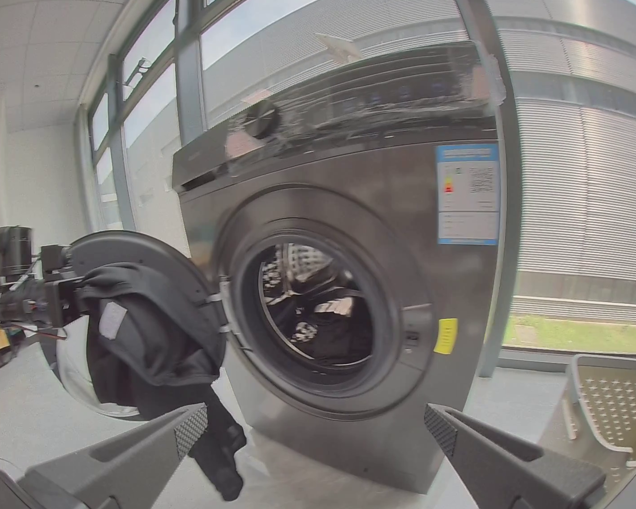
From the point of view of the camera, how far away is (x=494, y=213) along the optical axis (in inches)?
8.76

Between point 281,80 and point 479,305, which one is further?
point 281,80

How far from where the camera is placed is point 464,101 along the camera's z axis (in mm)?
203

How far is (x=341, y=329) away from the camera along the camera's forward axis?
0.511 meters

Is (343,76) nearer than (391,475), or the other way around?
(343,76)

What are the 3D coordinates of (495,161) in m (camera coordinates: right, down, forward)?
(0.188, -0.106, 0.210)

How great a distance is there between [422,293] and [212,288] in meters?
0.414

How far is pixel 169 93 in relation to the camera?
4.799ft

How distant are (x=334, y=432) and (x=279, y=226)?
0.447 metres

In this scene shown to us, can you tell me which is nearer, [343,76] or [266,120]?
[343,76]

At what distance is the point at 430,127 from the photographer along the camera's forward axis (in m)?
0.232

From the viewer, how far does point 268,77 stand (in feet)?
3.458

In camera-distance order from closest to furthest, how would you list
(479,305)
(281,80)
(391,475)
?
1. (479,305)
2. (391,475)
3. (281,80)

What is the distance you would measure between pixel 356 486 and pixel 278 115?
31.86 inches

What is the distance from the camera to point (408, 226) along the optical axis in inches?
10.81

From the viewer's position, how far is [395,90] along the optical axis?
237mm

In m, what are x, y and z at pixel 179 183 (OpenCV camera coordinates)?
(-0.297, -0.163, 0.455)

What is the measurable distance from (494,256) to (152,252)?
54.9 centimetres

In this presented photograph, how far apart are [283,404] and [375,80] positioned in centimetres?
63.1

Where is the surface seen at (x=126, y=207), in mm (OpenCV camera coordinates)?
(-2042, -578, 2069)

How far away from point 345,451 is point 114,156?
123.55 inches

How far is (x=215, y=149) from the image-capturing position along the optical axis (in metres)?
0.387

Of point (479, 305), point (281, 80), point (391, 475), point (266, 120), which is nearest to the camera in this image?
point (479, 305)
